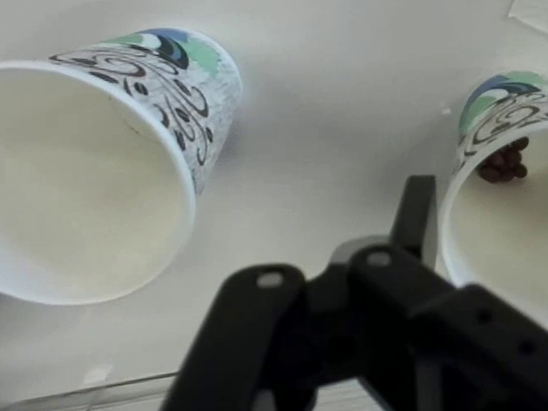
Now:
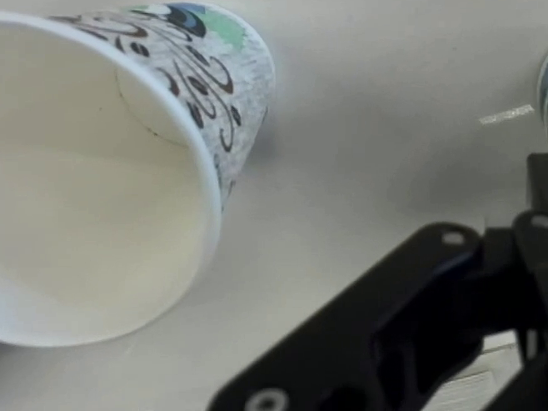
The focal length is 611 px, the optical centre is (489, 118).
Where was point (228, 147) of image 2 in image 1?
[202, 162]
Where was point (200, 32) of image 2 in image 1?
[184, 64]
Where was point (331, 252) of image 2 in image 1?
[281, 236]
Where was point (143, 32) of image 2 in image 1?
[142, 71]
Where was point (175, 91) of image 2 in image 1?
[165, 123]
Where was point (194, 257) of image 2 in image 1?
[171, 242]
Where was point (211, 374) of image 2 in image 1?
[171, 331]
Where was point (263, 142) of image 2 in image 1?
[230, 144]
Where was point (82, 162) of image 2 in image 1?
[79, 154]
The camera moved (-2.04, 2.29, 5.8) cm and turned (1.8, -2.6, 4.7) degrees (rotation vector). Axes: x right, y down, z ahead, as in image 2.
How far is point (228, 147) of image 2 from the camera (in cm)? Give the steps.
Match in image 1: (202, 162)
Lens distortion: small
Without the rotation = (202, 162) rotated by (-1.8, 2.6, -4.7) degrees = (239, 202)
Parallax in y = 202 − 147 = 55 px
Pixels from centre = 202 − 118 = 84 px
Depth = (focal length × move down − pixels from centre × move ahead) ÷ parallax = (611 × 2.29 − 84 × 5.8) ÷ 55 = (1399.19 − 487.2) ÷ 55 = 911.99 ÷ 55 = 16.6 cm
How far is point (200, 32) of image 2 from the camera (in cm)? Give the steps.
Match in image 1: (184, 64)
Lens distortion: small
Without the rotation = (184, 64) rotated by (-1.8, 2.6, -4.7) degrees = (216, 108)
Parallax in y = 108 − 32 = 76 px
Pixels from centre = 108 − 118 = -10 px
Depth = (focal length × move down − pixels from centre × move ahead) ÷ parallax = (611 × 2.29 − (-10) × 5.8) ÷ 76 = (1399.19 − (-58)) ÷ 76 = 1457.19 ÷ 76 = 19.2 cm
